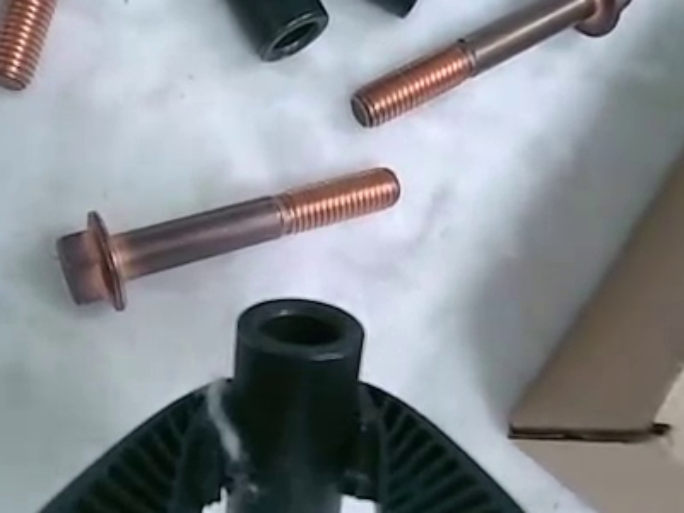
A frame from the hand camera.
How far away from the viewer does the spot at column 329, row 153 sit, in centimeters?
Roughly 18.2 cm.
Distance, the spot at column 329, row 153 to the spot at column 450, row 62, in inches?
The distance is about 1.4 in.
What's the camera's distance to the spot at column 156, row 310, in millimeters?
Somewhere near 165 mm.
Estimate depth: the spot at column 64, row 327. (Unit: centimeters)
The depth is 15.9 cm.
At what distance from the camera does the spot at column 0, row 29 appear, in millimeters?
Approximately 162 mm.
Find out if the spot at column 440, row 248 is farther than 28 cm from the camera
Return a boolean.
false
